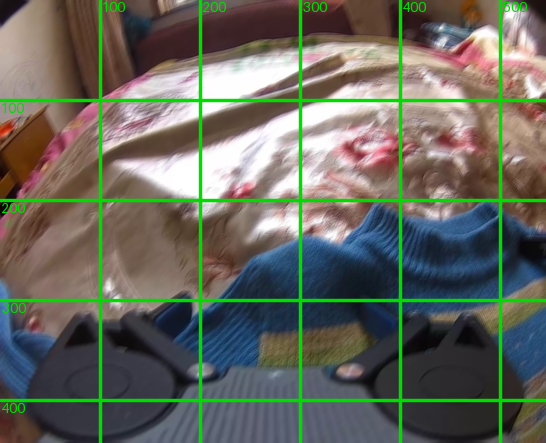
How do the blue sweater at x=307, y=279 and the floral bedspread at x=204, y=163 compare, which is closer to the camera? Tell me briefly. I'd say the blue sweater.
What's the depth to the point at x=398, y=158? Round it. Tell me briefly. That's 24 cm.
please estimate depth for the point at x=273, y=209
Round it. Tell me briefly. It's 22 cm away.
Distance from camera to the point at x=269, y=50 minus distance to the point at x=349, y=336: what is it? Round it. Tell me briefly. It's 64 cm deeper.
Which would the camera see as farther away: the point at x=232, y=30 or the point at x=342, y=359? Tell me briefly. It would be the point at x=232, y=30.
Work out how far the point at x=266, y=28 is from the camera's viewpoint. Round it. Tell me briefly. Estimated at 132 cm.
